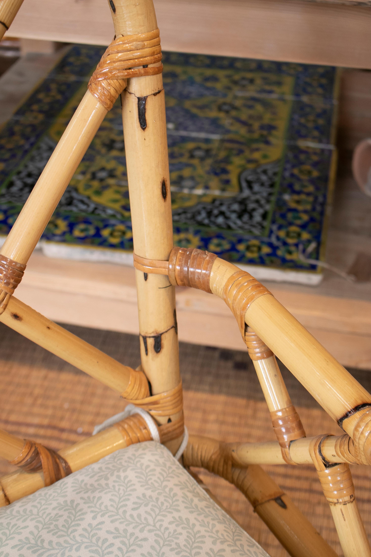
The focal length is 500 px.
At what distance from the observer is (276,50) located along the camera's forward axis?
64cm

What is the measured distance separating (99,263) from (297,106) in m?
0.89

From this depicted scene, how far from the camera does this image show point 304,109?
5.12 ft

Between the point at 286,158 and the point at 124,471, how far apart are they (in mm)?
1059

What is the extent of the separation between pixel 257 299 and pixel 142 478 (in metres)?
0.21

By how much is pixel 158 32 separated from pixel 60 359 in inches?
40.8

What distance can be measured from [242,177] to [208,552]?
100 cm

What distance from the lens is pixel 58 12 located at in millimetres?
656

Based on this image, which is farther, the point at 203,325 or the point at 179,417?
the point at 203,325

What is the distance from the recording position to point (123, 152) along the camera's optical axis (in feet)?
4.52

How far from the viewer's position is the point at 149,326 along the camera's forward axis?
21.9 inches

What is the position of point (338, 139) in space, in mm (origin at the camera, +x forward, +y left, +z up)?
(1632, -498, 454)

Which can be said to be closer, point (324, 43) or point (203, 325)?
point (324, 43)

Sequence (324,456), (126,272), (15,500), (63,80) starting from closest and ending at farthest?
(324,456) < (15,500) < (126,272) < (63,80)

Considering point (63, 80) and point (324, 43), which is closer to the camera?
point (324, 43)

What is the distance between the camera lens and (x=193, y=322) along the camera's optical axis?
105 cm

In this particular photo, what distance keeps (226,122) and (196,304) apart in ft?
2.37

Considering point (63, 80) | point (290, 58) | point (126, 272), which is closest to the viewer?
point (290, 58)

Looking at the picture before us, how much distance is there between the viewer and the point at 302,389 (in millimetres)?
1243

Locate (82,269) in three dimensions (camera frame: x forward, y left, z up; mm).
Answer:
(1060, 219, 19)

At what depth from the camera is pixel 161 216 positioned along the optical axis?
1.62ft

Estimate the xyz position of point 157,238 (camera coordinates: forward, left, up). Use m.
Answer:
(0.50, 0.03, 0.04)

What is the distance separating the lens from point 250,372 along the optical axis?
1.28 meters
